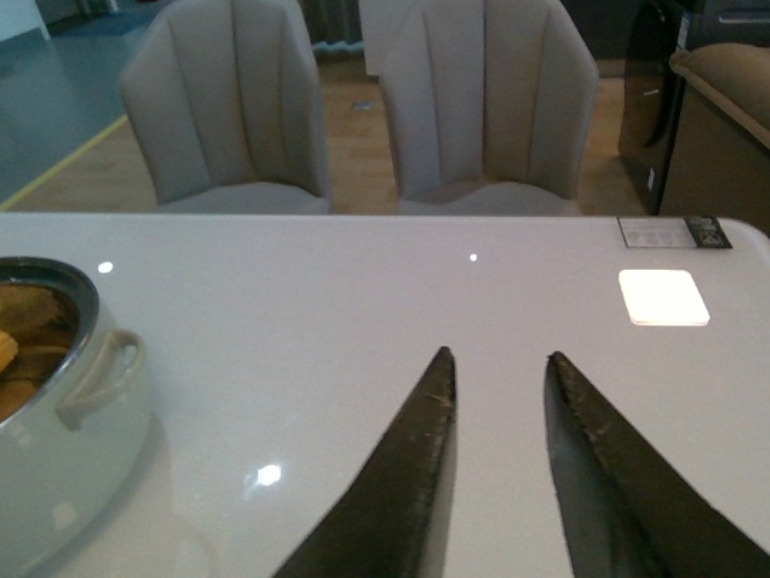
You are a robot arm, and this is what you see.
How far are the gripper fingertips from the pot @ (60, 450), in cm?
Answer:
39 cm
